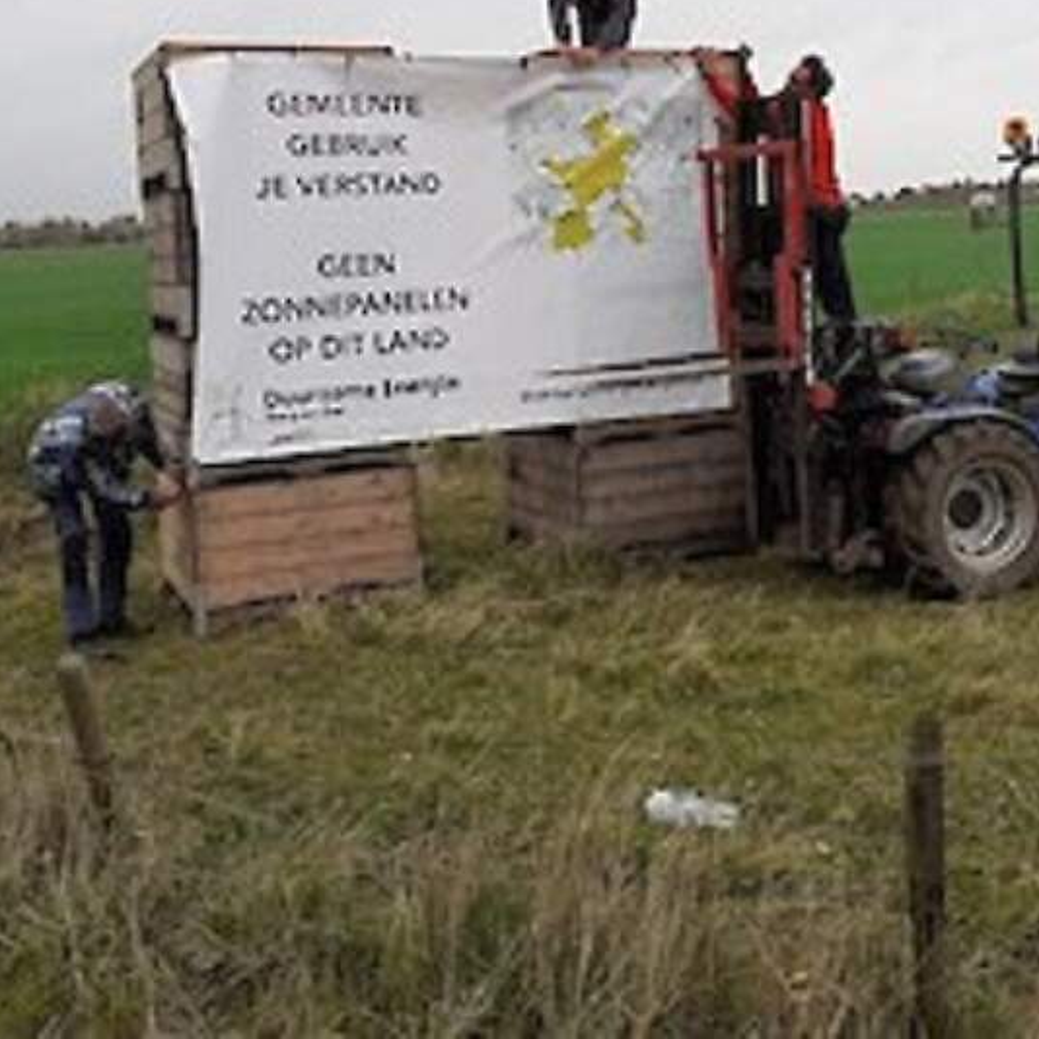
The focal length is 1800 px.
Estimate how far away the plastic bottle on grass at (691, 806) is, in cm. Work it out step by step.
Edges: (641, 804), (741, 814)
Real size ≈ 30.8 cm
Size in pixels = √((741 − 641)² + (814 − 804)²) = 100 px
Depth = focal length × real size ÷ size in pixels = 1800 × 30.8 ÷ 100 = 554.4 cm
